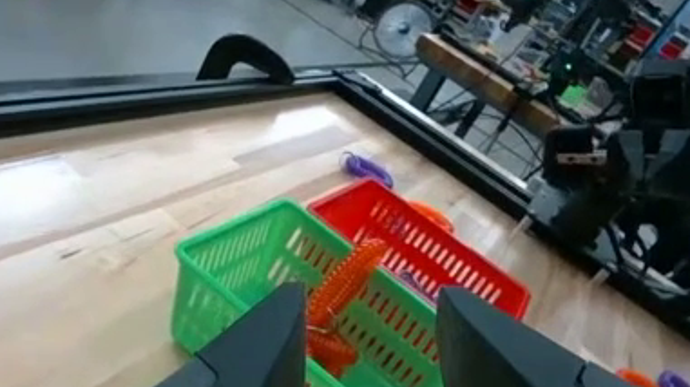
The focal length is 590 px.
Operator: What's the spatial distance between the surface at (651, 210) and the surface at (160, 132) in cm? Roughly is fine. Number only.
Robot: 57
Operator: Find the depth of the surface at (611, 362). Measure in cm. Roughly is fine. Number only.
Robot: 54
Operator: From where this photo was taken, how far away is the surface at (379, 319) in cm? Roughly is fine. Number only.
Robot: 35
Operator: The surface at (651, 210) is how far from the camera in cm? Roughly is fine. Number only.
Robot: 71
